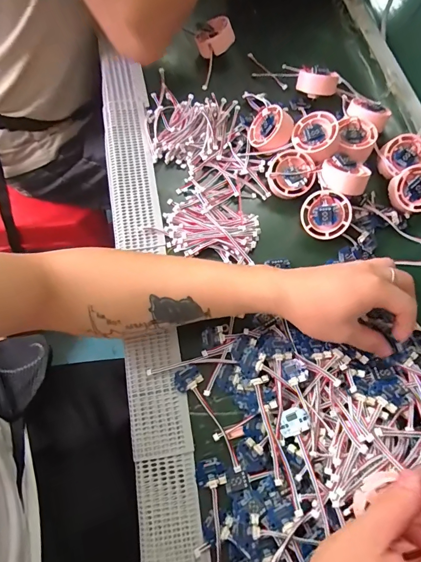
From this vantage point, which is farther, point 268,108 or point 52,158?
point 52,158

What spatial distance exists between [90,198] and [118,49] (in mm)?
281

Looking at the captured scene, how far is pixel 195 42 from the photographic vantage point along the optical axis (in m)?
0.543

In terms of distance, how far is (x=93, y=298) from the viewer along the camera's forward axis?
33.0cm

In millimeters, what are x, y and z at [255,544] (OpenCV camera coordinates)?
(37, 216, 298)

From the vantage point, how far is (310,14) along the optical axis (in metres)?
0.631

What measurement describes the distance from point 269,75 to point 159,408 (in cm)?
47.5

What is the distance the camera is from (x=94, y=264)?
0.336m

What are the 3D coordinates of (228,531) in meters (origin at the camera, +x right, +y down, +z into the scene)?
(0.016, 0.214, 0.311)

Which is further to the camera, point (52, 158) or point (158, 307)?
point (52, 158)

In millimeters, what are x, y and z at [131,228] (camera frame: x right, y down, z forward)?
(-95, -62, 435)

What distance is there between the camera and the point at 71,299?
0.328 m

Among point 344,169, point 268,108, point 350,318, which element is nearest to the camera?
point 350,318

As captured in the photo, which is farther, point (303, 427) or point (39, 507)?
point (39, 507)

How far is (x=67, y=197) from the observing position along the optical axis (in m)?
0.688

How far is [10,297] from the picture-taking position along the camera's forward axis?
0.311 metres

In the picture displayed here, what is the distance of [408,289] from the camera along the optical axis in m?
0.335

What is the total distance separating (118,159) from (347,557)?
1.524 feet

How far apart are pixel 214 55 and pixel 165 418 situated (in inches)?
19.80

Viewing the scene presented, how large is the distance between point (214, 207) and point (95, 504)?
0.367m

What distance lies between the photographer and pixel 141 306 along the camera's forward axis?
1.087ft

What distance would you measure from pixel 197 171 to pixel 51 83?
0.281 m

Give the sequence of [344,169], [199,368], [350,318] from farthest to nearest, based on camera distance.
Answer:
1. [344,169]
2. [199,368]
3. [350,318]
